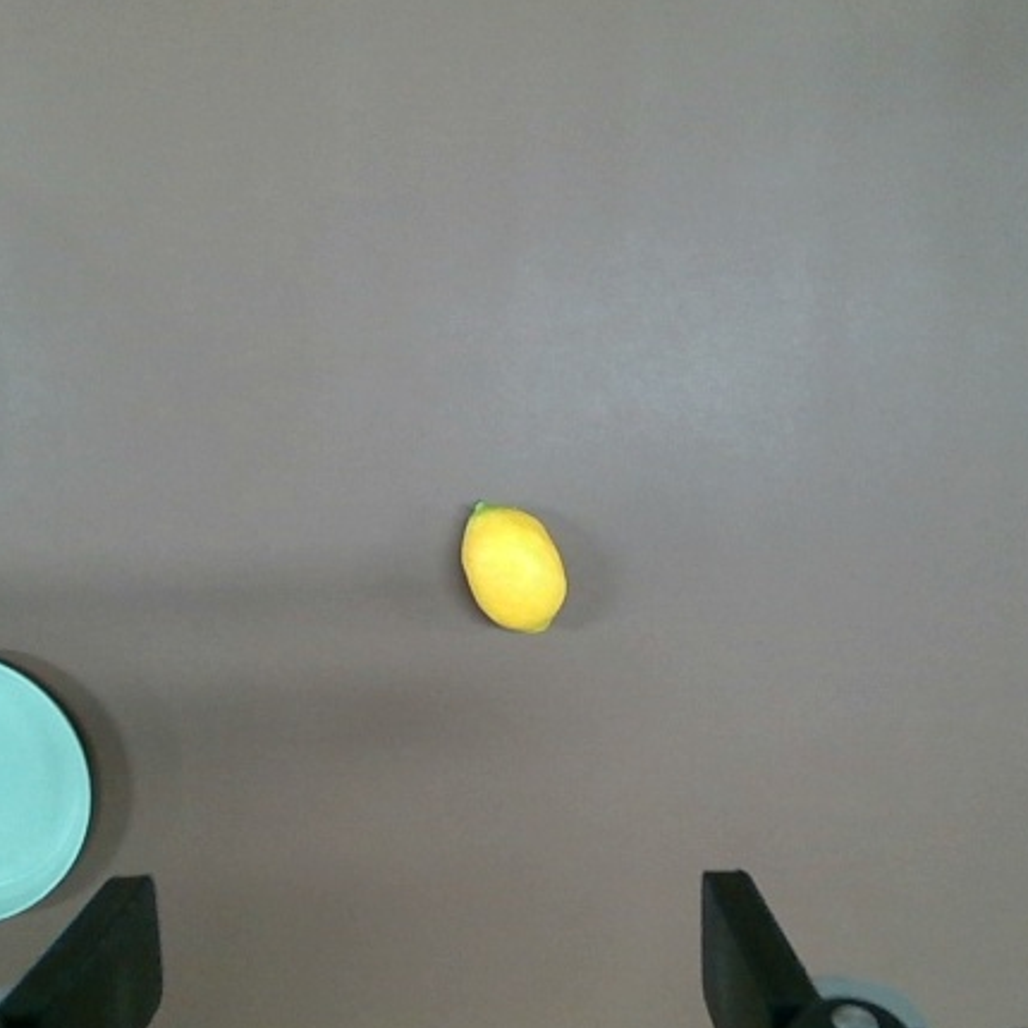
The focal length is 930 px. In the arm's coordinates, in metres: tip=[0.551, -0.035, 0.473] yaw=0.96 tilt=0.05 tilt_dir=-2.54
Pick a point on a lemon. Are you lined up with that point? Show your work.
Lemon: pixel (517, 579)
Spot straight below the gripper: (503, 579)
Error right in the picture ≈ 0.009 m
Error up in the picture ≈ 0.000 m
Picture right, in the arm's axes = (cos(yaw), sin(yaw)) = (cos(0.96), sin(0.96)) = (0.574, 0.819)
Picture up, in the arm's axes = (-sin(yaw), cos(yaw)) = (-0.819, 0.574)
Move = error right × picture right + error up × picture up = 0.009 × (0.574, 0.819) + 0.000 × (-0.819, 0.574) = (0.005, 0.007) m
New position = tip + move = (0.551, -0.035) + (0.005, 0.007) = (0.556, -0.028) m
Length of the move = √(0.005² + 0.007²) = 0.009 m
Lined up (within 0.02 m)? 0.009 < 0.02, so yes
